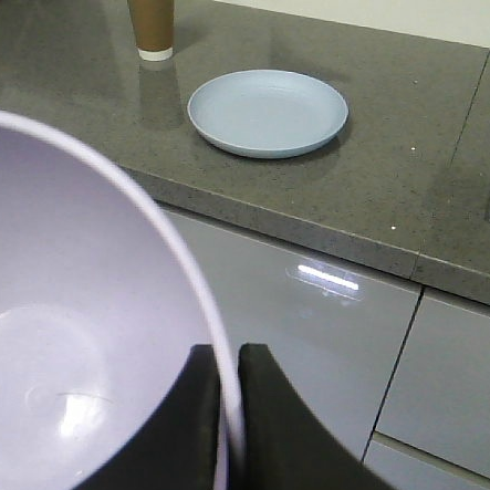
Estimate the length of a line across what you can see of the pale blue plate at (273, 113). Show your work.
Real span ≈ 22.0 cm
Edges: (188, 113), (347, 113)
Apparent span = 347 − 188 = 159 px
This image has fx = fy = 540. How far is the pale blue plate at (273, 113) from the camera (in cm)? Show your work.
Distance from the camera = focal length × real span / apparent span = 540 × 22.0 / 159 = 74.7 cm
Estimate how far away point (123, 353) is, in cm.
15.6
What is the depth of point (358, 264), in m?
0.647
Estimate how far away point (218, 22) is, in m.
1.066
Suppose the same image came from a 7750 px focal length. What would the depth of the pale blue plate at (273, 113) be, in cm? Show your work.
Distance from the camera = focal length × real span / apparent span = 7750 × 22.0 / 159 = 1072.3 cm
